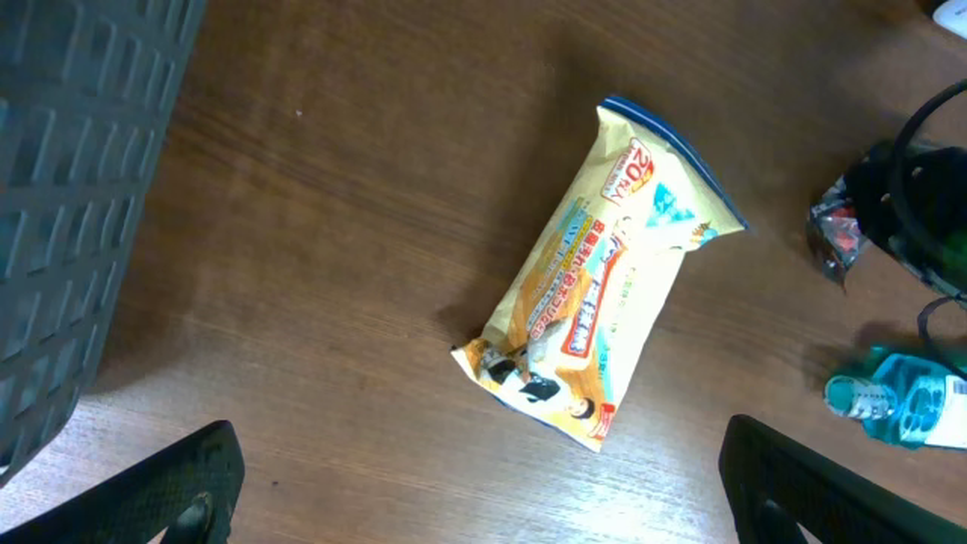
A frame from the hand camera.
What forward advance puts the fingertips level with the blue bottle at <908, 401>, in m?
Around 0.217 m
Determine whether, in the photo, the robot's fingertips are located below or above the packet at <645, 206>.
Below
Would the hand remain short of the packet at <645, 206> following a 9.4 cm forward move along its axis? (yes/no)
Yes
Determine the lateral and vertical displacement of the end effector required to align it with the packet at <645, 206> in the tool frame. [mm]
Right: 101 mm; down: 26 mm
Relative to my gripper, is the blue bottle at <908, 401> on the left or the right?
Right
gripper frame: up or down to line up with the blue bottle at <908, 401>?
Down
